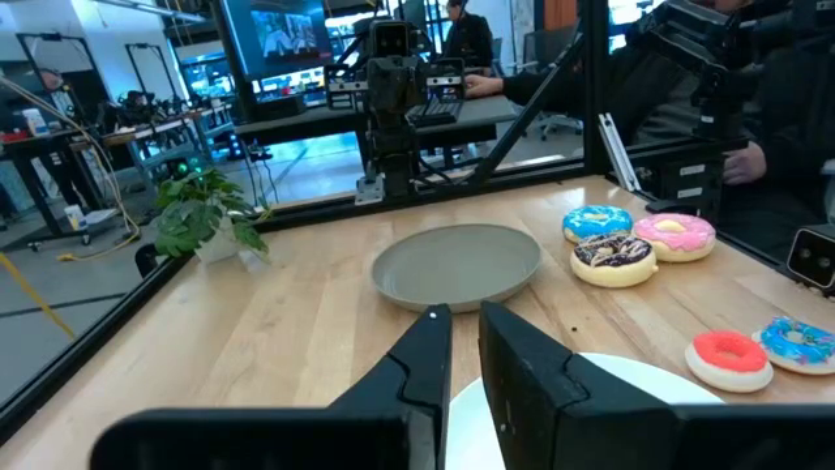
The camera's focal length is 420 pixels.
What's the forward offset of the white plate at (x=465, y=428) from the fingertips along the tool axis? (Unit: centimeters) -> Approx. 12.4 cm.
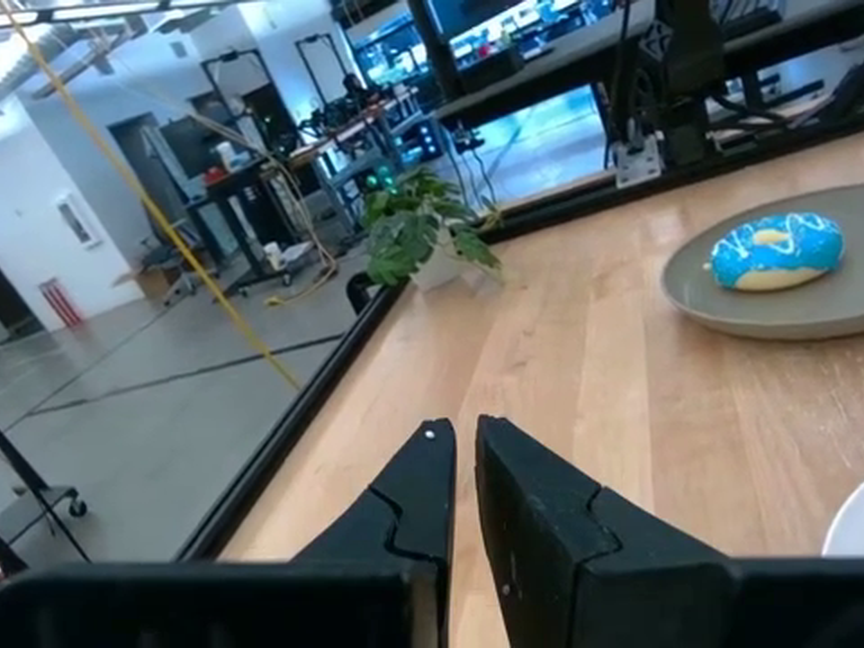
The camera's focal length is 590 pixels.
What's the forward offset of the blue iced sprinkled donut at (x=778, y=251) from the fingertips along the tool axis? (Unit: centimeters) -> Approx. 29.3 cm.
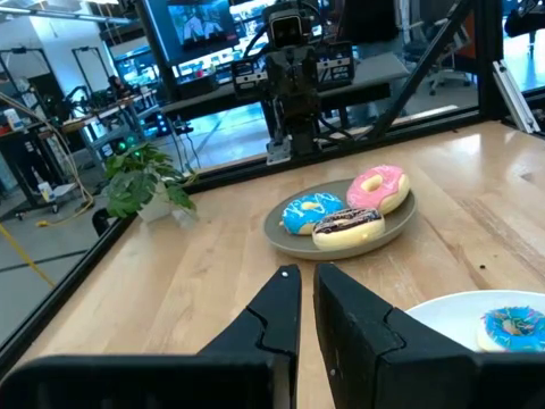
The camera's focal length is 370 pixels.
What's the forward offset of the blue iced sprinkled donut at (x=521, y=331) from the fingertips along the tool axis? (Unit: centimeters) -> Approx. 10.9 cm.
